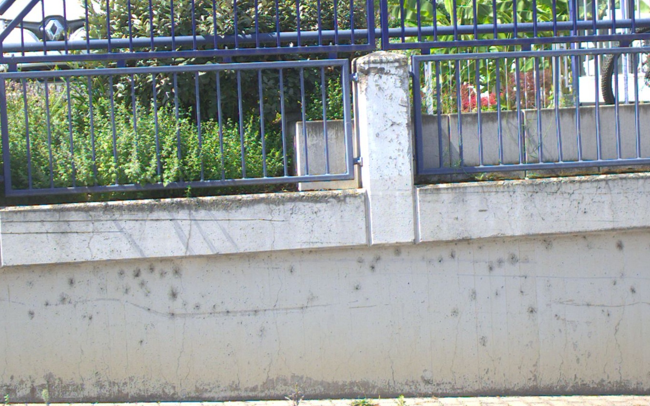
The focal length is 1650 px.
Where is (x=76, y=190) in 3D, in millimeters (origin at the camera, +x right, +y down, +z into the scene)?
(-1521, -74, 10087)

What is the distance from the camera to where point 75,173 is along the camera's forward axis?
1007cm

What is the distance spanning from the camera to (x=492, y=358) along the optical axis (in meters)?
10.5

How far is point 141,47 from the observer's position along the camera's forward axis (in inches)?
406

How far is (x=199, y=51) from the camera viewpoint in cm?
1057

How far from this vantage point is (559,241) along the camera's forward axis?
1042cm

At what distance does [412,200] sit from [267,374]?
1398 millimetres

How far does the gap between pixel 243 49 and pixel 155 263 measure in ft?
4.98

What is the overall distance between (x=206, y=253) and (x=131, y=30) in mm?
1808

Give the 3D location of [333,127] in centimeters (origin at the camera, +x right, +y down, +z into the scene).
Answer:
(6, -47, 1047)

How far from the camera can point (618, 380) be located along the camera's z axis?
34.7 feet

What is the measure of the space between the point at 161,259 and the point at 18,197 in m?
1.00

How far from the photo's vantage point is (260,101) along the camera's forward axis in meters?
11.2

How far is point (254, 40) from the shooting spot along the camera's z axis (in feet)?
34.6

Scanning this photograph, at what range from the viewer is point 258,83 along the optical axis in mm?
10774

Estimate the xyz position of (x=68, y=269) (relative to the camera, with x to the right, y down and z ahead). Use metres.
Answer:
(-1.54, 0.40, 9.90)

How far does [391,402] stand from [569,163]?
6.35ft

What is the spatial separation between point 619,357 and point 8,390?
385 centimetres
